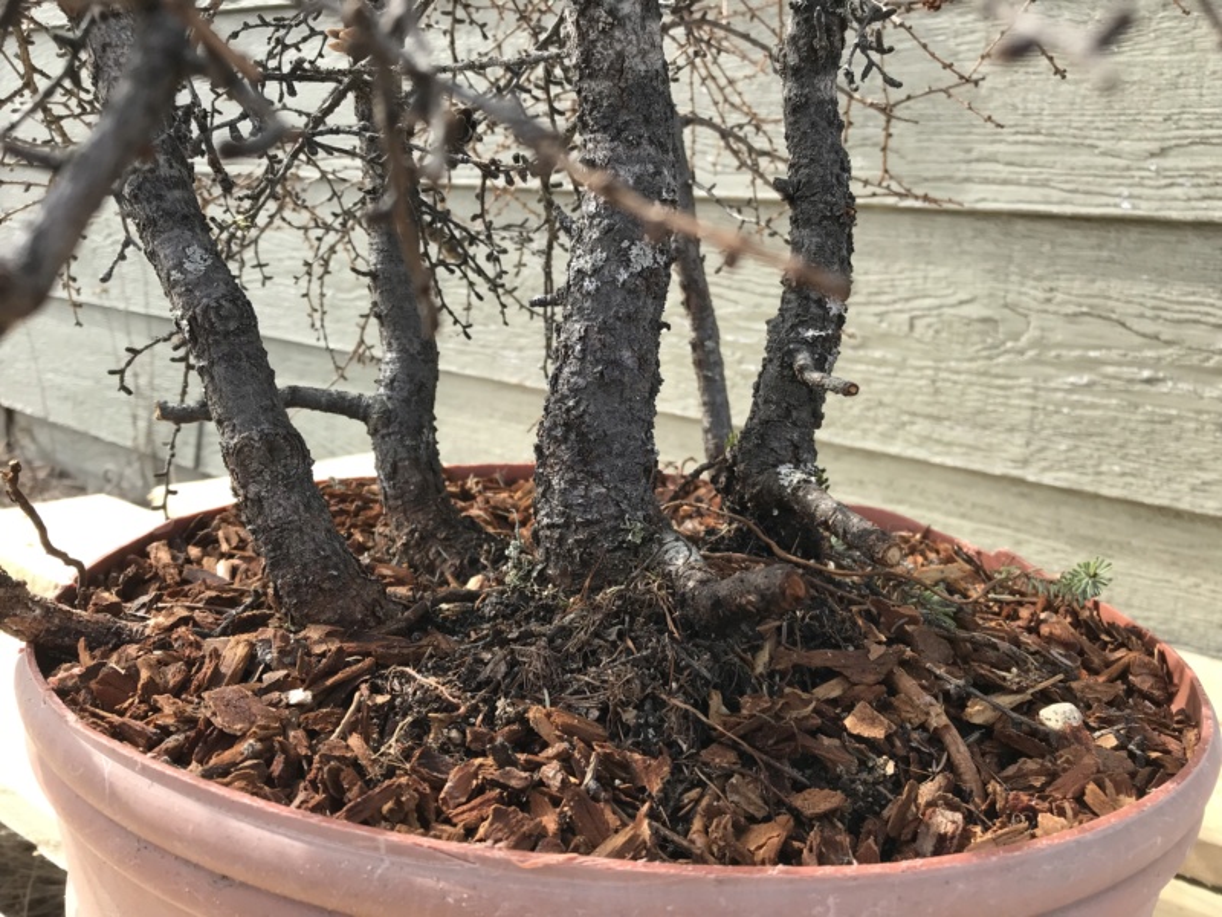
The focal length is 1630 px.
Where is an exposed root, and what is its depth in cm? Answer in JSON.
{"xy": [805, 511], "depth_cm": 61.8}
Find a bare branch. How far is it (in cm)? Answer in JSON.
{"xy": [286, 398], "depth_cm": 69.2}
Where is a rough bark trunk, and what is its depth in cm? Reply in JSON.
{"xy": [240, 384], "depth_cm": 63.1}
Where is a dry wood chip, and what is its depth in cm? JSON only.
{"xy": [842, 662], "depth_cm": 61.4}
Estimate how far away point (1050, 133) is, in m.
0.92
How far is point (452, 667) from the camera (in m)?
0.62
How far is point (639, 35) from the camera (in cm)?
60.1
